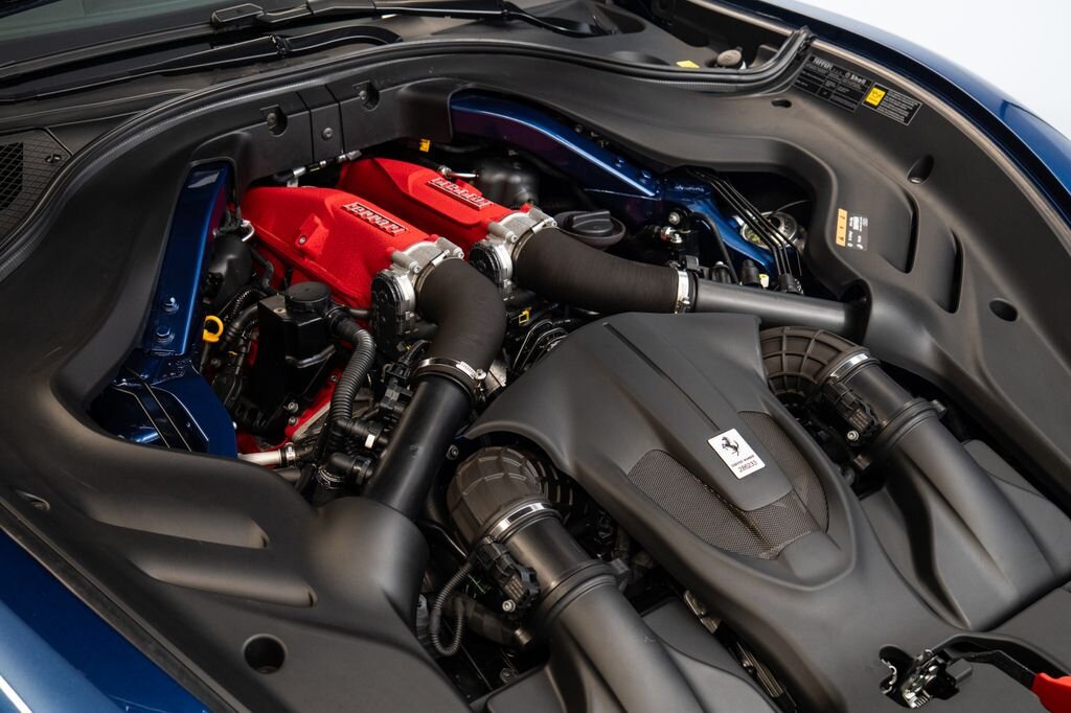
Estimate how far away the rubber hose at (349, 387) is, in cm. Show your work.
Edge pixels: (347, 313), (349, 437)
Actual span ≈ 14.8 cm
Span in pixels = √((349 - 347)² + (437 - 313)²) = 124 px
Focal length ≈ 1460 px
Depth = focal length × actual span / span in pixels = 1460 × 14.8 / 124 = 174.3 cm
